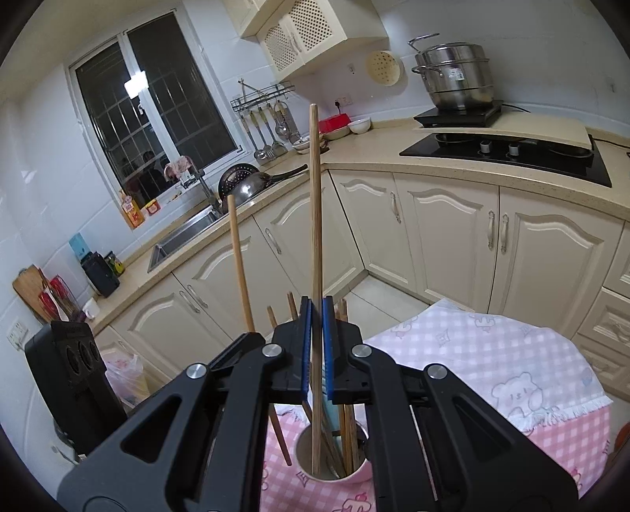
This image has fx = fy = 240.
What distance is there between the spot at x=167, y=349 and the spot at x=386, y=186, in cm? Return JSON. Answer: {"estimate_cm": 122.9}
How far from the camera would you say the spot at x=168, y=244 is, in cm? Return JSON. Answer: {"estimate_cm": 120.4}
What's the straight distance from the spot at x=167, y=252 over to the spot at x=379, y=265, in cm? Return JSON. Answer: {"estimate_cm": 117.9}
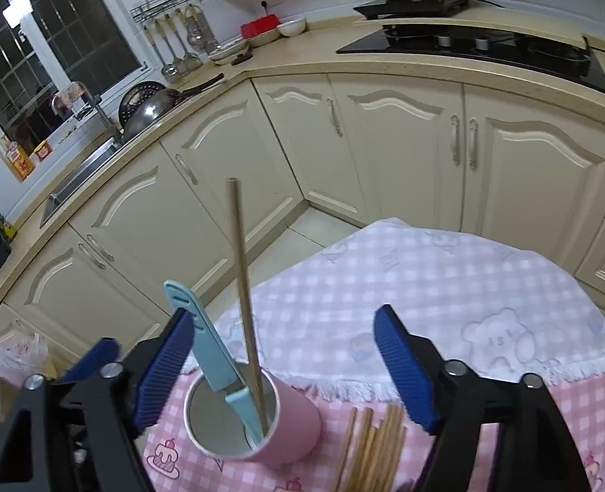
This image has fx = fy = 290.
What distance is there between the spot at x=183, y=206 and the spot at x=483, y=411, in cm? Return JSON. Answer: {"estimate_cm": 112.4}
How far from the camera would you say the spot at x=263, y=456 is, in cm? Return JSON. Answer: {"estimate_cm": 17.0}
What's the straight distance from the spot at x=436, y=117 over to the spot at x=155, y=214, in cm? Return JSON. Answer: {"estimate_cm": 95.9}
